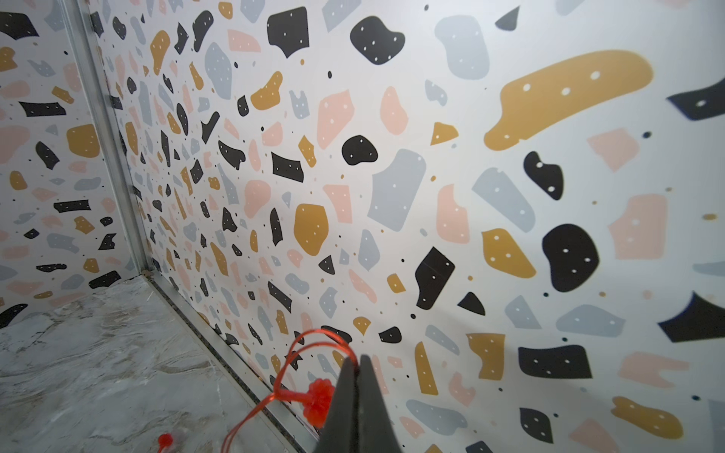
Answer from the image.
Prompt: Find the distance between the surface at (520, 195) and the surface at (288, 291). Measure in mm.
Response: Around 301mm, point to point.

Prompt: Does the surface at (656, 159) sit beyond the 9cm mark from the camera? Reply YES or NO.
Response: YES

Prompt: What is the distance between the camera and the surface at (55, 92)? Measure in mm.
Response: Estimated at 490mm.

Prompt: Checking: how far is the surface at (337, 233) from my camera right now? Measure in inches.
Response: Estimated at 11.0in.

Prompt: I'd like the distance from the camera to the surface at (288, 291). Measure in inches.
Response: The camera is 14.2in from the surface at (288, 291).

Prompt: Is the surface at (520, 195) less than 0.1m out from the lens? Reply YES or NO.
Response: NO

